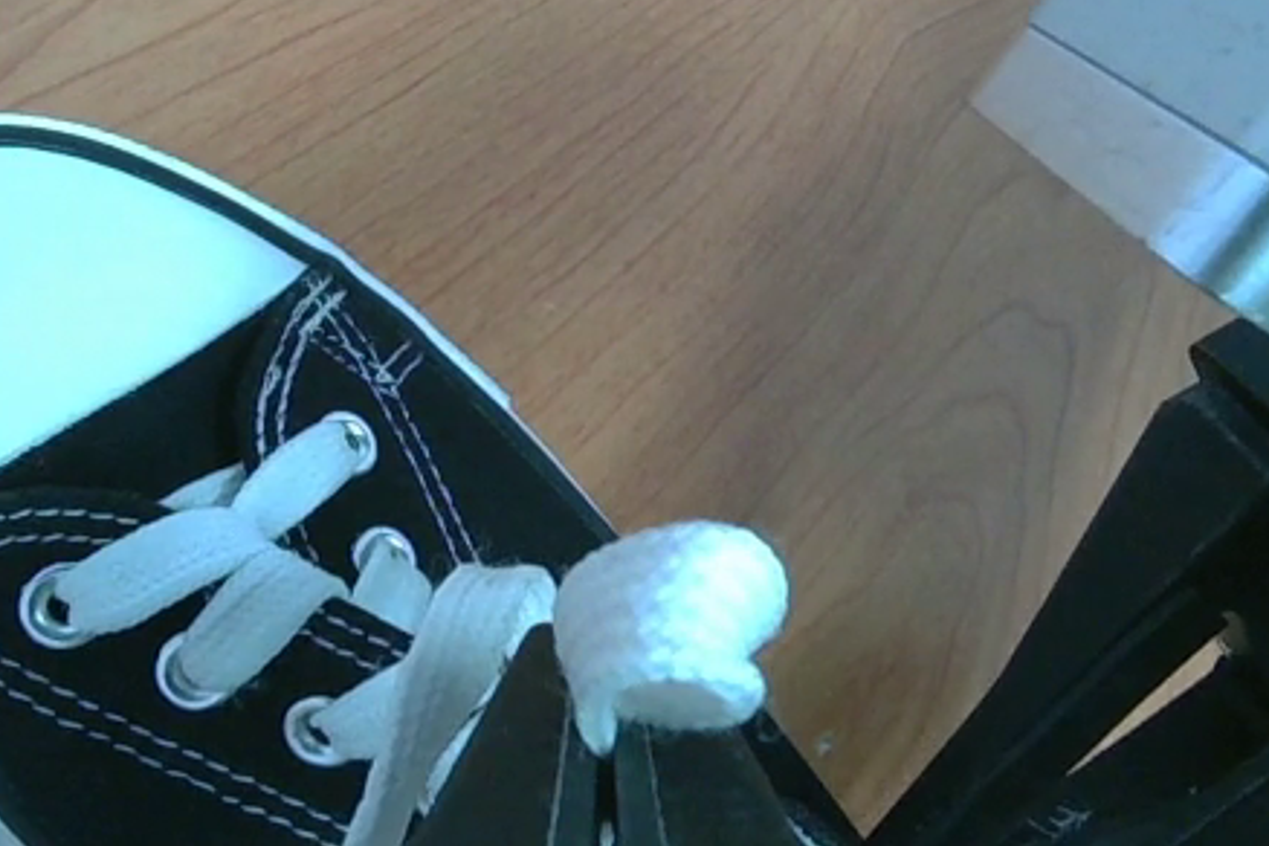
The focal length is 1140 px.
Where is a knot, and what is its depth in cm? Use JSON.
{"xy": [664, 615], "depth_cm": 7.9}
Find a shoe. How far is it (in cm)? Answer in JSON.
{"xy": [169, 546], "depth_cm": 13.1}
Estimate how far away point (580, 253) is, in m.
0.227
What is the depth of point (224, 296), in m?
0.158
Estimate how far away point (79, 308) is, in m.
0.148
